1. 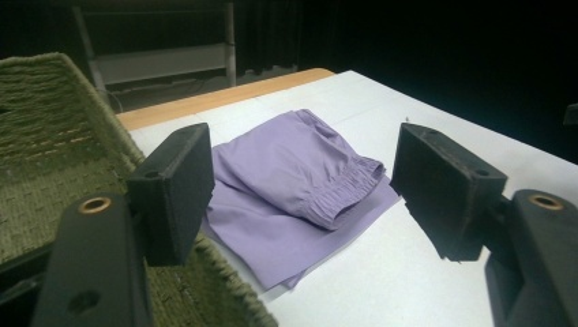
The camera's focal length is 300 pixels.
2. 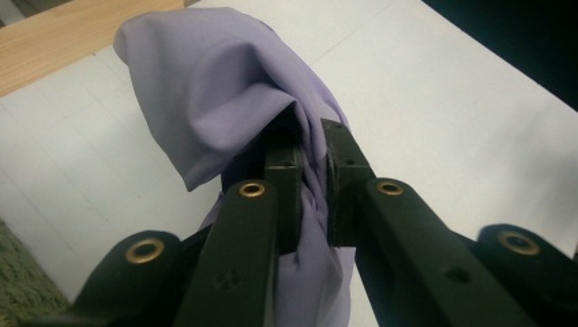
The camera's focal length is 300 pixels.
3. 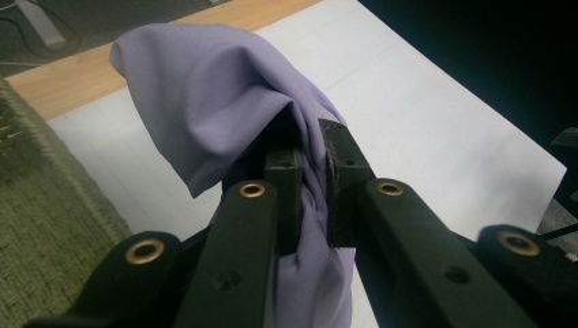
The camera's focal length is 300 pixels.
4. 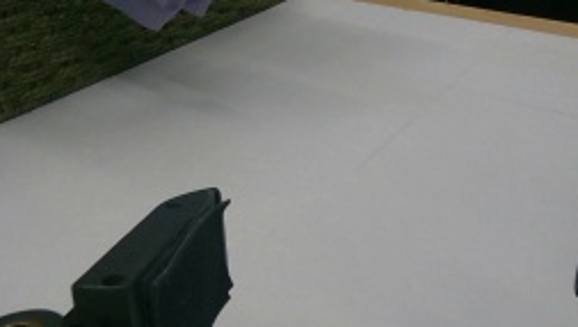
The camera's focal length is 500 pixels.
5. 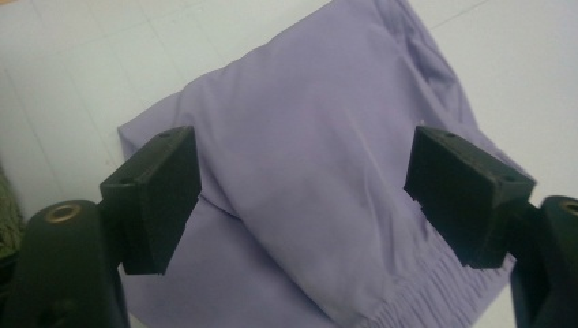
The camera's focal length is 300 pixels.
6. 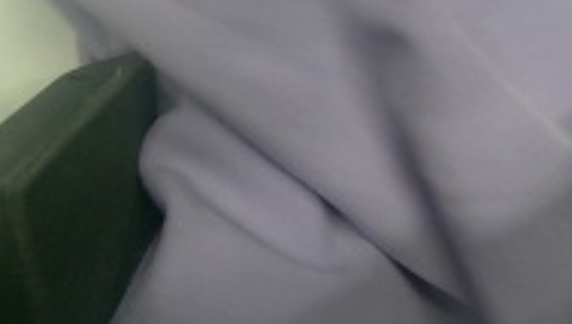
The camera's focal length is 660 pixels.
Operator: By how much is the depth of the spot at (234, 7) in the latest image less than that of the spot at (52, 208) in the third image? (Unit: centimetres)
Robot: 18.2
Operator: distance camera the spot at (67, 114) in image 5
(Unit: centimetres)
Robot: 17.9
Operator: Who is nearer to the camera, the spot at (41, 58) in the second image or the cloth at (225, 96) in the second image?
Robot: cloth at (225, 96) in the second image
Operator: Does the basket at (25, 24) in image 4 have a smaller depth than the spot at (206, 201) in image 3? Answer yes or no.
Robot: no
